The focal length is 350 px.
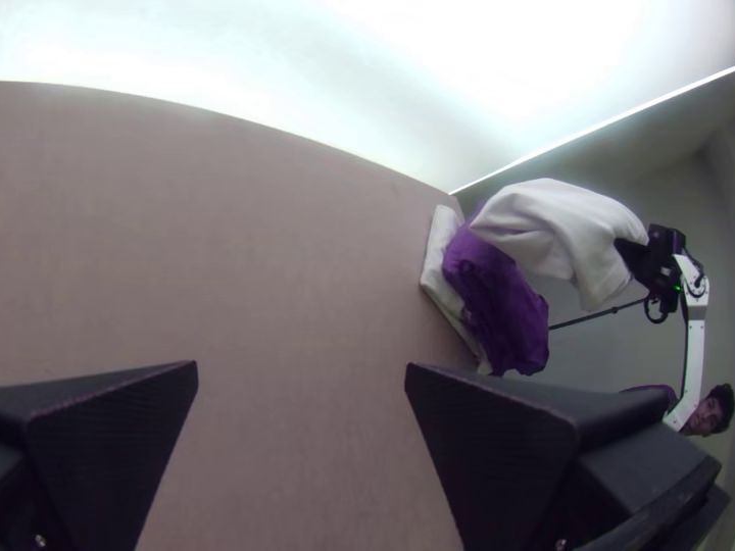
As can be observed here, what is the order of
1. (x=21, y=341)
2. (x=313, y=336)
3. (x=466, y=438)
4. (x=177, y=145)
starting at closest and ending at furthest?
(x=466, y=438)
(x=21, y=341)
(x=177, y=145)
(x=313, y=336)

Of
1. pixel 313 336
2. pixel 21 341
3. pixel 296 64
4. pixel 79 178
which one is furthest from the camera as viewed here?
pixel 296 64

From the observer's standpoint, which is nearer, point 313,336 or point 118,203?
point 118,203

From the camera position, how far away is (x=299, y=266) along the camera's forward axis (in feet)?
1.187

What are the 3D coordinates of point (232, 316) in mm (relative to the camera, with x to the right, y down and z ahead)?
(-114, 35, 282)

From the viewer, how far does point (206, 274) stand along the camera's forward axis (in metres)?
0.273

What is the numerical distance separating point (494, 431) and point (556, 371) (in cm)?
147.3

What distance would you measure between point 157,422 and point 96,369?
0.170 m

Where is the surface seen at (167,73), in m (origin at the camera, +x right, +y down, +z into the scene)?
(-0.250, -0.275, 0.357)

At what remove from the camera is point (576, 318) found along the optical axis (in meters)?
1.260

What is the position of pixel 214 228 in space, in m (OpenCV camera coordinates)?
(-0.135, -0.044, 0.293)

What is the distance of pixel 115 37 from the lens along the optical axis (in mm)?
263

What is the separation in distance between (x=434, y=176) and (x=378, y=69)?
19.84 inches

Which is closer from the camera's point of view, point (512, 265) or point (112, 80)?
point (112, 80)

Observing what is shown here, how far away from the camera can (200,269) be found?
27.0 centimetres

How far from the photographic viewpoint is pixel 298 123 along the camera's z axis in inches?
22.95

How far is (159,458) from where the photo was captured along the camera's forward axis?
71 millimetres

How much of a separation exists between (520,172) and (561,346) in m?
0.703

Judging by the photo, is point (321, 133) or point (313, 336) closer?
point (313, 336)

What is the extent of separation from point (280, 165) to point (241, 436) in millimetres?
293

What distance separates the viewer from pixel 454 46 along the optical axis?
50.6 cm

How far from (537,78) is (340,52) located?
0.466 meters

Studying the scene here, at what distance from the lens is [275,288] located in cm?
32.8
